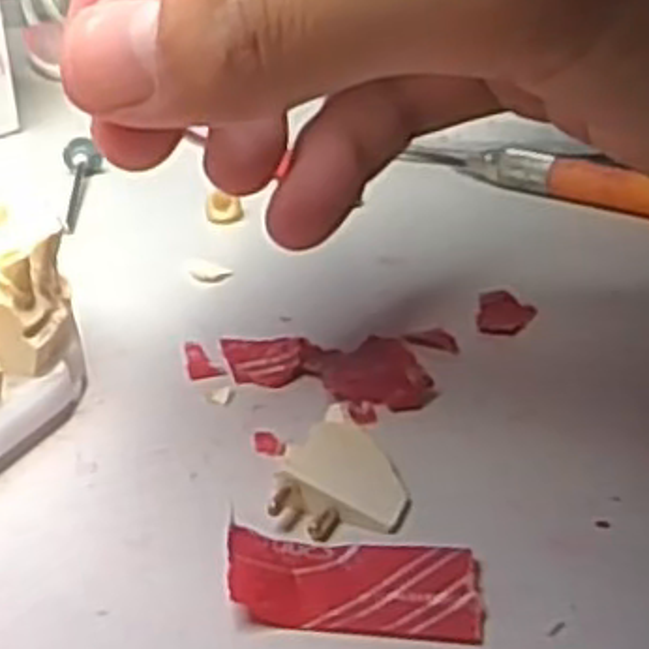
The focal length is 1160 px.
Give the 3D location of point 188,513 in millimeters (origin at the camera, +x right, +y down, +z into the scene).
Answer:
(-21, 29, 173)

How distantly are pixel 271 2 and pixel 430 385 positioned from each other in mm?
79

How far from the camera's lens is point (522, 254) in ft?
0.827

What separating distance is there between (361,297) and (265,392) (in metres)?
0.041

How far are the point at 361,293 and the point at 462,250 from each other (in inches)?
1.18

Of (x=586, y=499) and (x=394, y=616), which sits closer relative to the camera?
(x=394, y=616)

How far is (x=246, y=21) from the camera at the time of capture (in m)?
0.149

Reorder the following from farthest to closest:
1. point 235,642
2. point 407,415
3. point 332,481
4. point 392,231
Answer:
point 392,231
point 407,415
point 332,481
point 235,642

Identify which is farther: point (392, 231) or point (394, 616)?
point (392, 231)

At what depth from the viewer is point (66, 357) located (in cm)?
20.0

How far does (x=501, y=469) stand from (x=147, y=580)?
0.194ft

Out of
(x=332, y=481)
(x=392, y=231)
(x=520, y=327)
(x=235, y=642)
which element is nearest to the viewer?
(x=235, y=642)

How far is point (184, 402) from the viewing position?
202 mm

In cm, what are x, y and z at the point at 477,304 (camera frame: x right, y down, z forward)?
(3.0, -0.4, 23.0)

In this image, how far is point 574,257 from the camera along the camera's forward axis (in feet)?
0.824

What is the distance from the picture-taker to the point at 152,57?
0.158m

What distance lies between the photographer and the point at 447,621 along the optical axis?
0.150m

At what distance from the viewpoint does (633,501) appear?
6.89 inches

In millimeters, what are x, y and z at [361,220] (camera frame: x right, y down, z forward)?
(8, -24, 272)

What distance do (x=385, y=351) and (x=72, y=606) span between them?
0.269ft

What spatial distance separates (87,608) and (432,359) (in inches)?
3.33

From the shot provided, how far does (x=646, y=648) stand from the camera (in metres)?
0.148

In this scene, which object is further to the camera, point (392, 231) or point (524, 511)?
point (392, 231)
